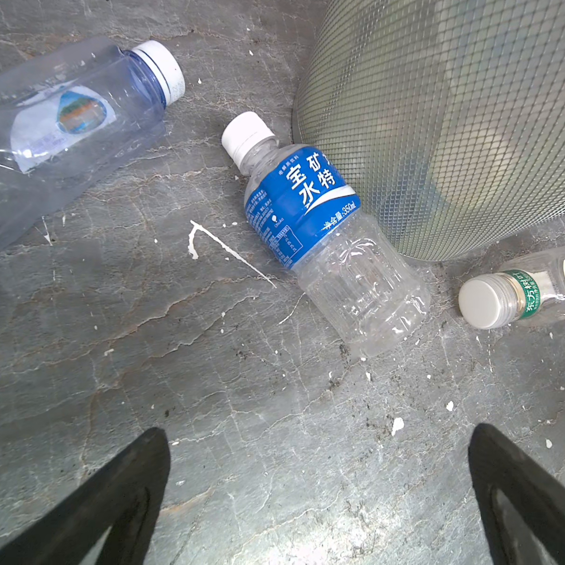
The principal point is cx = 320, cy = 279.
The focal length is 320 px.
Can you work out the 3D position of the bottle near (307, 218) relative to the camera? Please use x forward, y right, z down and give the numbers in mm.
[179, -8, -26]
